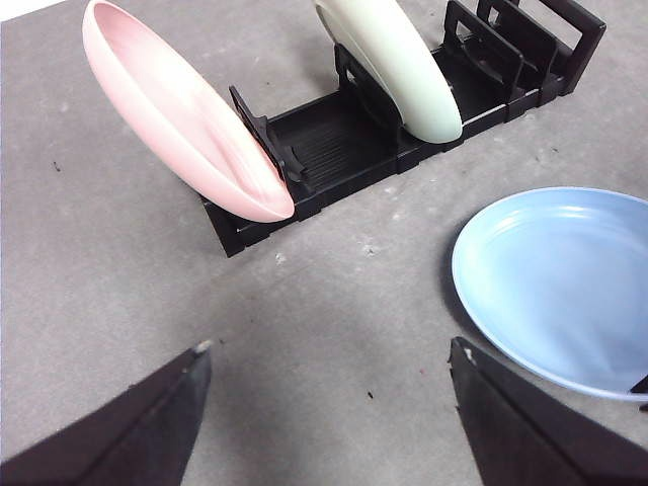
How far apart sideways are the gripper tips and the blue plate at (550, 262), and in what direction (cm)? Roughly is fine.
About 18 cm right, I think.
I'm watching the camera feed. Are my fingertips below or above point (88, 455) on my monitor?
The fingertips appear above point (88, 455) in the image.
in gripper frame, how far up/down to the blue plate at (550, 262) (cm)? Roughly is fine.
Go 8 cm down.
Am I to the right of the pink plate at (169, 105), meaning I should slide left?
Yes.
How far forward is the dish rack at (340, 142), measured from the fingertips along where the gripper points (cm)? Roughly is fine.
Around 36 cm to go.
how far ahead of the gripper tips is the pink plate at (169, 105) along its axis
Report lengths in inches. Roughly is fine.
11 in ahead.
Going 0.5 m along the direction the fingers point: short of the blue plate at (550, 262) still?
No.
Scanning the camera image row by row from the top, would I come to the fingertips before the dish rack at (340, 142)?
No.
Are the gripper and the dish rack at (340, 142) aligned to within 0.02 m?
Yes.
